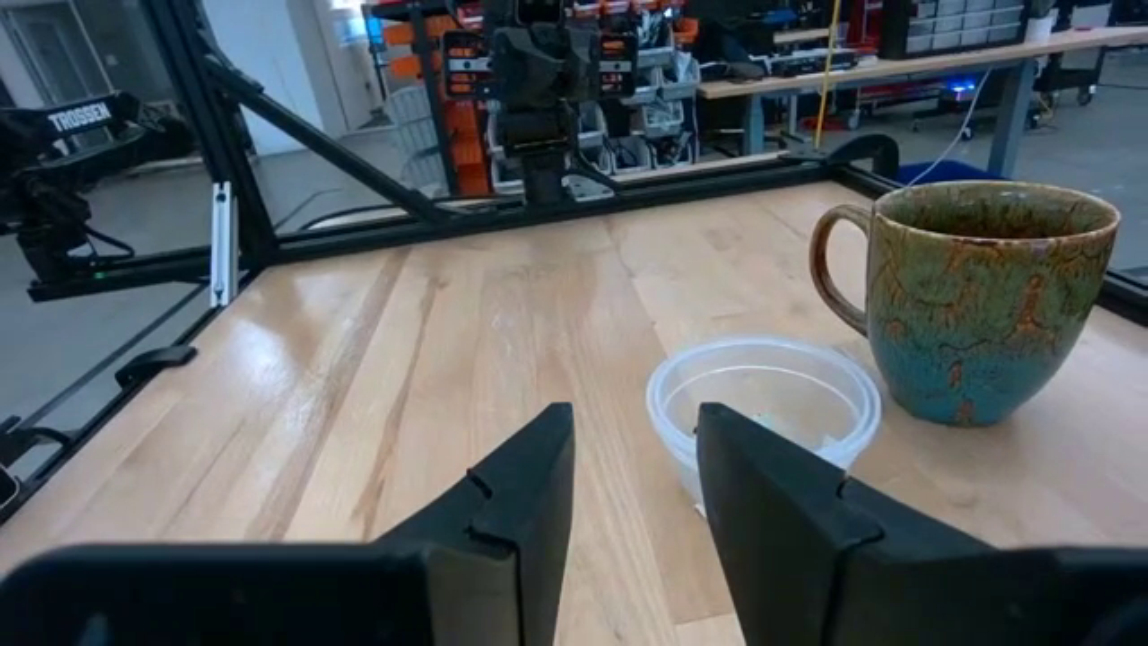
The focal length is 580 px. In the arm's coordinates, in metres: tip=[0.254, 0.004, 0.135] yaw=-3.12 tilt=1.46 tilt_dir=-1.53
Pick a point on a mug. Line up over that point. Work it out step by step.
Mug: at (991, 250)
Going straight down, the gripper lands: below the picture
Gap right in the picture ≈ 0.161 m
Gap up in the picture ≈ 0.146 m
Picture right, in the arm's axes = (cos(yaw), sin(yaw)) = (cos(-3.12), sin(-3.12)) = (-1.000, -0.022)
Picture up, in the arm's axes = (-sin(yaw), cos(yaw)) = (0.022, -1.000)
Move = gap right * picture right + gap up * picture up = 0.161 * (-1.000, -0.022) + 0.146 * (0.022, -1.000) = (-0.158, -0.150) m
Target = tip + move = (0.254, 0.004) + (-0.158, -0.150) = (0.096, -0.146) m
Length of the move = sqrt((-0.158)^2 + (-0.150)^2) = 0.218 m
Already lined up (within 0.02 m)? 0.218 >= 0.02, so no
